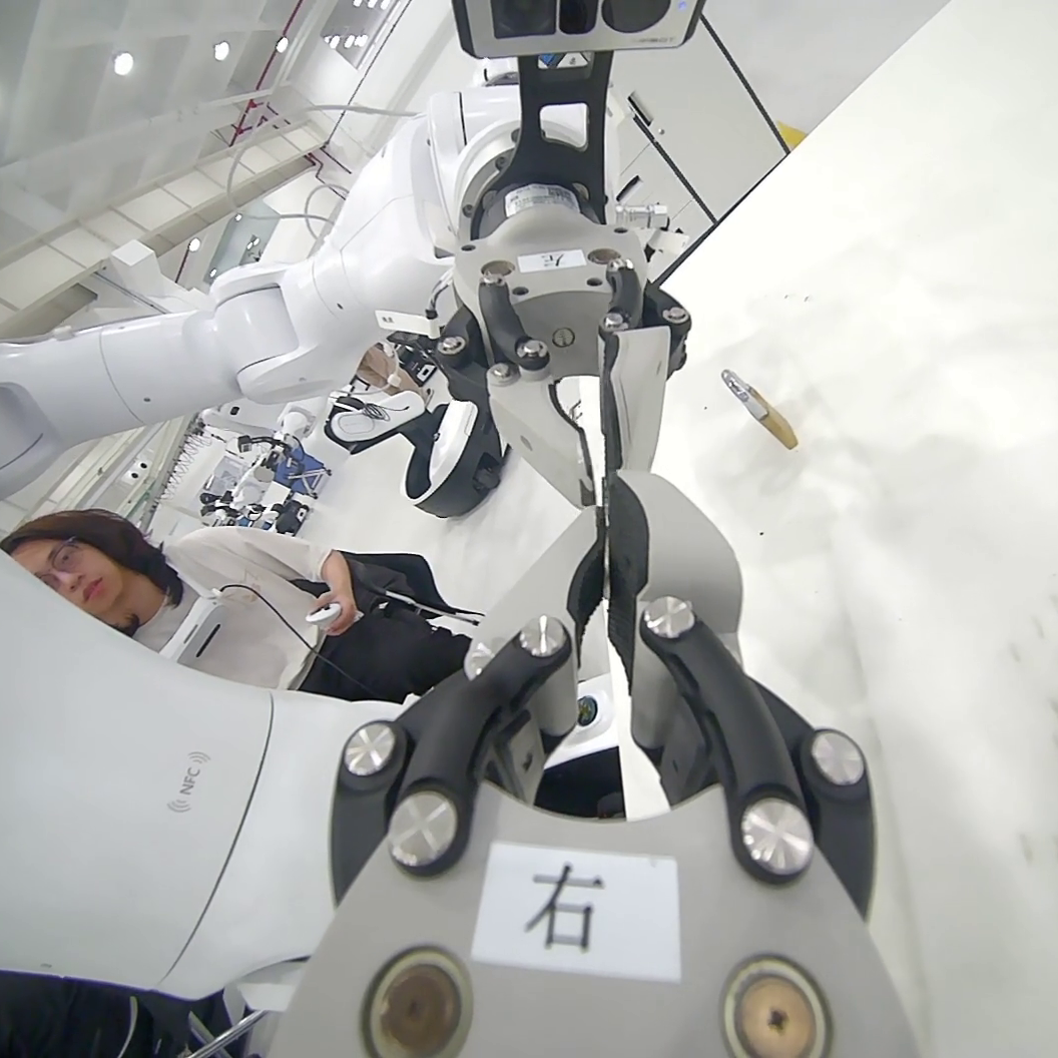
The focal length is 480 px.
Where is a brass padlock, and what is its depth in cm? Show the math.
Position in the image: (762, 411)
Edge pixels: (722, 371), (797, 446)
Span in the image = √((797 - 722)² + (446 - 371)²) = 106 px
Physical span ≈ 7.1 cm
Depth = focal length × physical span / span in the image = 480 × 7.1 / 106 = 32.2 cm
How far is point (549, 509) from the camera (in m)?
2.198
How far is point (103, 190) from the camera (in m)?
3.549
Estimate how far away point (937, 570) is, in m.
0.216
